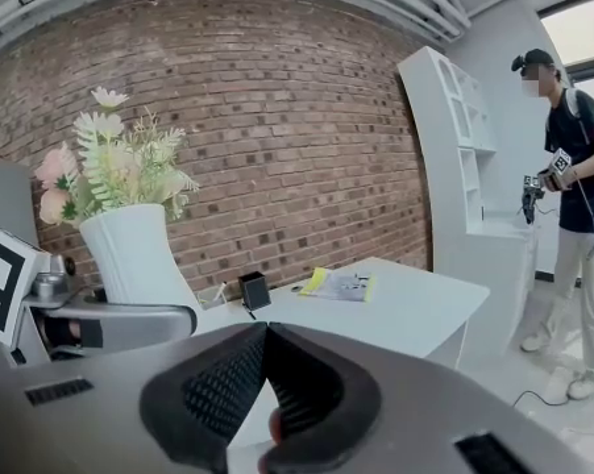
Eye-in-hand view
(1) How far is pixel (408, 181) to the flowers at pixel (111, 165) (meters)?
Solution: ~1.427 metres
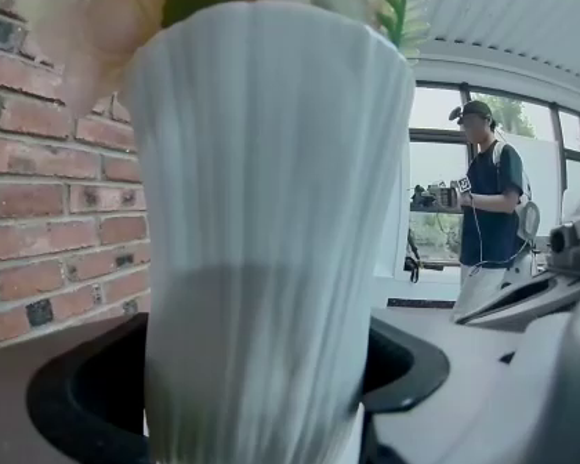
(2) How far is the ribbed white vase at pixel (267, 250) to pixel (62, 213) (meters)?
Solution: ~0.359 metres
